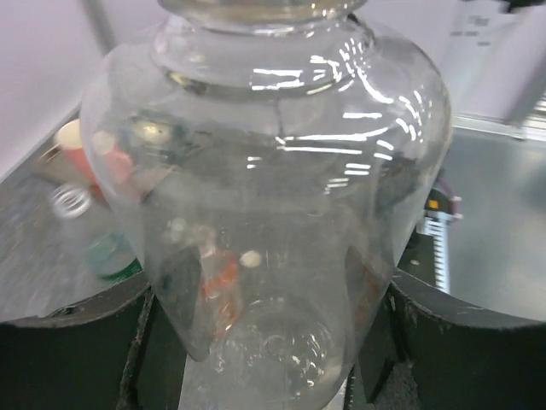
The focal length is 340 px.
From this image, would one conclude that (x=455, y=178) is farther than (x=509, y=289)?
Yes

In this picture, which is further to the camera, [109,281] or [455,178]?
[455,178]

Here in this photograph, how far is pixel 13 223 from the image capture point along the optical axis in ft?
1.921

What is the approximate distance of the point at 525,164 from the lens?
0.686 metres

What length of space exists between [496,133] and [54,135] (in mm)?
992

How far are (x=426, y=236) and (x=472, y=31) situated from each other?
1.039 feet

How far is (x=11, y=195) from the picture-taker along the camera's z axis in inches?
24.67

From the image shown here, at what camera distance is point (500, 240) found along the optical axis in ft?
1.873

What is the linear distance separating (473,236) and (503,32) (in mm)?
331

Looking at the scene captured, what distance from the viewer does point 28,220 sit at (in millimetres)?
590

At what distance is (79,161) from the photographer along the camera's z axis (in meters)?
0.579

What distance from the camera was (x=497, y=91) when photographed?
70.8 centimetres

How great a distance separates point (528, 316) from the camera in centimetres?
48.6

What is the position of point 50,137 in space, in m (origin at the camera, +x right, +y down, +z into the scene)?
(-0.508, -0.155, 0.740)

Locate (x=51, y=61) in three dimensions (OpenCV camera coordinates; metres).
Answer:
(-0.505, -0.323, 0.737)

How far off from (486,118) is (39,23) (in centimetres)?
99.6

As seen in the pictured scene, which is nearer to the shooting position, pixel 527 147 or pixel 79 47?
pixel 527 147

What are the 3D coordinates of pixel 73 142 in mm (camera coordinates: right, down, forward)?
(-355, -111, 577)

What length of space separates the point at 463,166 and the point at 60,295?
0.768m

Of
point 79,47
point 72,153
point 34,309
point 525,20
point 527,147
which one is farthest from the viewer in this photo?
point 79,47

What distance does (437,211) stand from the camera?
0.605m

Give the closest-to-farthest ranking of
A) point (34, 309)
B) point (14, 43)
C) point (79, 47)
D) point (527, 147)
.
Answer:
1. point (34, 309)
2. point (14, 43)
3. point (527, 147)
4. point (79, 47)

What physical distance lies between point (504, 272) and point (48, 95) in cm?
97.8
